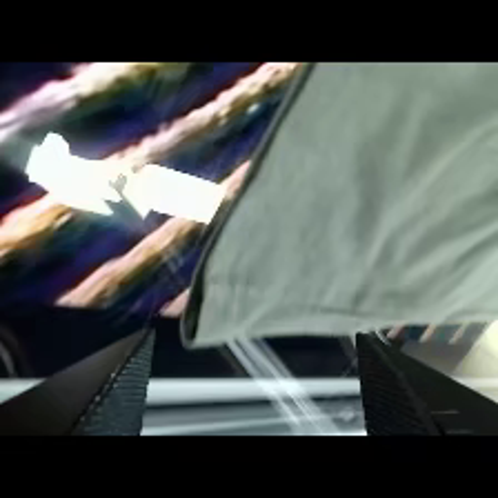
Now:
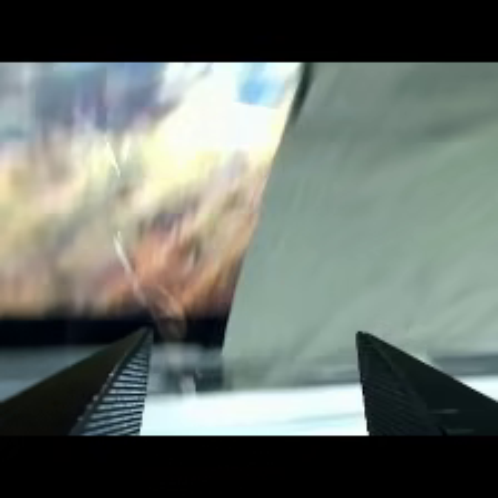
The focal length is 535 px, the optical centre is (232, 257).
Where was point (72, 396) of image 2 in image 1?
on the gripper
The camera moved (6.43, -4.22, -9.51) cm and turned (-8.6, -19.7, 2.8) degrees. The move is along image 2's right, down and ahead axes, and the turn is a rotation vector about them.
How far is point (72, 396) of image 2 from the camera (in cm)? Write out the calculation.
Same point in image 1: it moves with the camera, so can't triangulate
Depth by eye ≈ 8.5 cm
